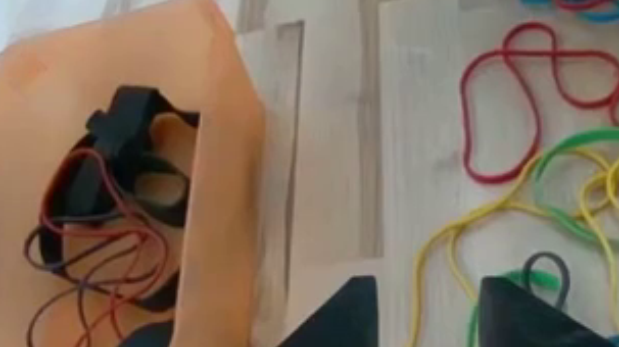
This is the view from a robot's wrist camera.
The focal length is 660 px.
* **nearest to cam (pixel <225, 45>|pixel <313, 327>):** pixel <313, 327>
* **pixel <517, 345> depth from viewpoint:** 8.2cm
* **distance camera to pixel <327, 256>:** 29.3cm
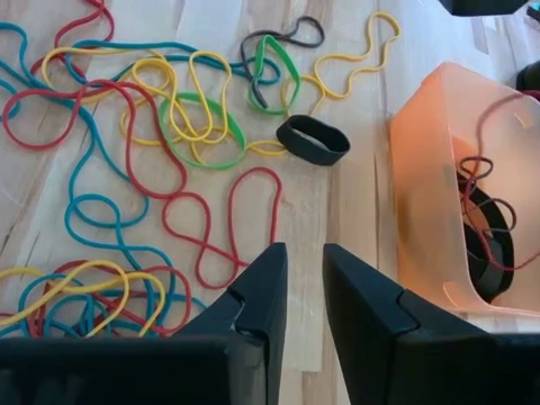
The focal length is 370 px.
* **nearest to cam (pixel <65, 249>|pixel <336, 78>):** pixel <65, 249>
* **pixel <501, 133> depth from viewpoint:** 33.3cm
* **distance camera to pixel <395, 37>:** 37.0cm
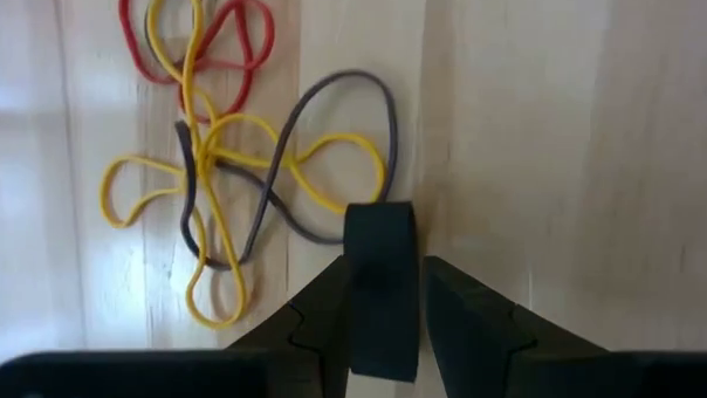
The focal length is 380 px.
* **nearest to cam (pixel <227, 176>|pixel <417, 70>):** pixel <417, 70>
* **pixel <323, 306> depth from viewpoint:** 7.3cm
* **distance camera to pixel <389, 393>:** 13.2cm
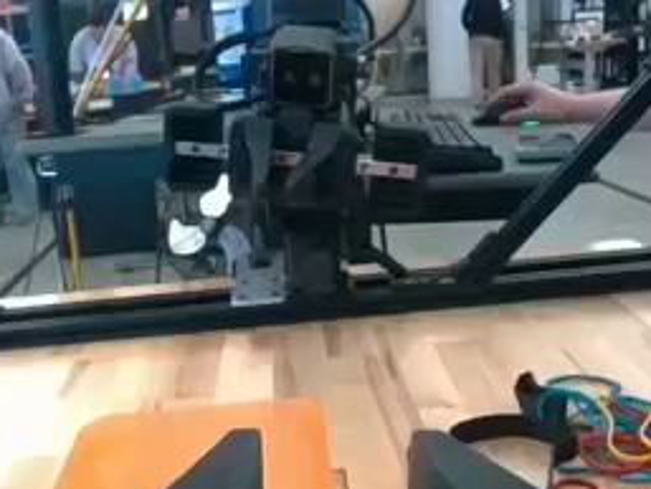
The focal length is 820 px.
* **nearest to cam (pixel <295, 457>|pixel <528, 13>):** pixel <295, 457>
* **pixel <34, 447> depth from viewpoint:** 42.0cm
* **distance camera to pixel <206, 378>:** 47.2cm
